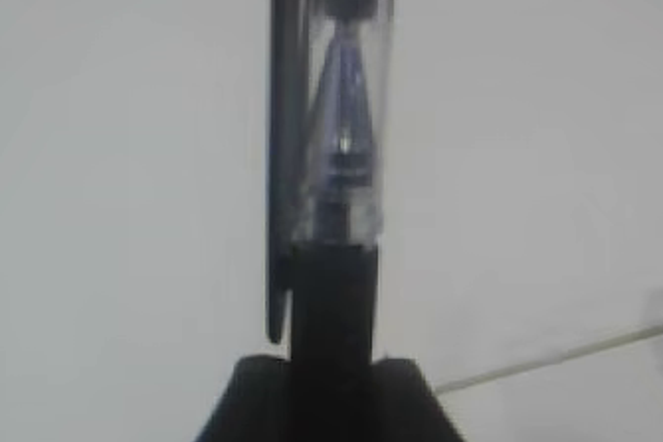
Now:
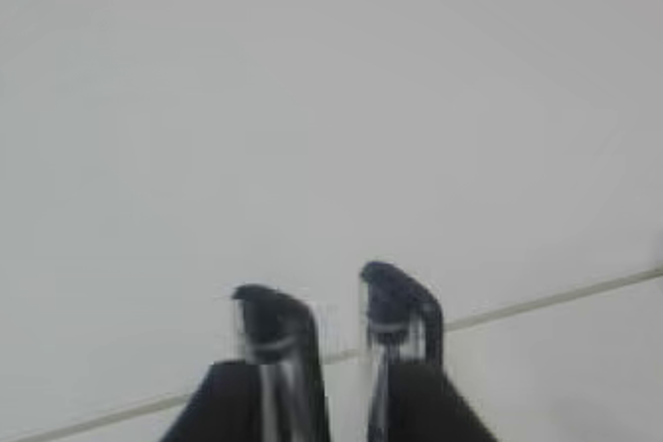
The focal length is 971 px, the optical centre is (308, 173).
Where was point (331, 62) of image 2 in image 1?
hidden
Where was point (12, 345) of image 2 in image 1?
[19, 407]
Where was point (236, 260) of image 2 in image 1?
[236, 321]
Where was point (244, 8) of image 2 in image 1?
[245, 66]
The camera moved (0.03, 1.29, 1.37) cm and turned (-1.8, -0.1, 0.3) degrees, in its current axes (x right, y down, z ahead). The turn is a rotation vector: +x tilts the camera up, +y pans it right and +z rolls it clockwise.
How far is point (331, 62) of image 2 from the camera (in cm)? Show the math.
Same point in image 1: hidden, so can't triangulate
Depth ≈ 48.9 cm
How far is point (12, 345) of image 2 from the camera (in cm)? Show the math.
Same point in image 1: (19, 407)
Lens distortion: small
Without the rotation = (19, 407) rotated by (1.8, 0.1, -0.3) degrees = (24, 376)
Disparity in y = 376 - 345 = 31 px
Pixels from centre = 376 - 173 = 203 px
Depth = (focal length * move down - pixels from centre * move ahead) / disparity = (971 * 1.29 - 203 * 1.37) / 31 = (1252.59 - 278.11) / 31 = 974.48 / 31 = 31.4 cm
